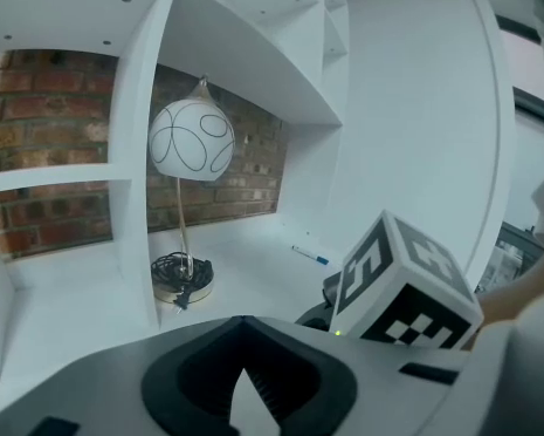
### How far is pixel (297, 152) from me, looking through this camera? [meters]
About 0.786m.

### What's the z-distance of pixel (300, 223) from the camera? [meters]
About 0.827m.

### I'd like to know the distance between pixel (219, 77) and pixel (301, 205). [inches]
About 23.2in.

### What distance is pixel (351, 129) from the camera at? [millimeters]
About 656mm.

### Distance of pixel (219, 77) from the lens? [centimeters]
About 38.5cm.

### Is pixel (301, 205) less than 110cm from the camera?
Yes.

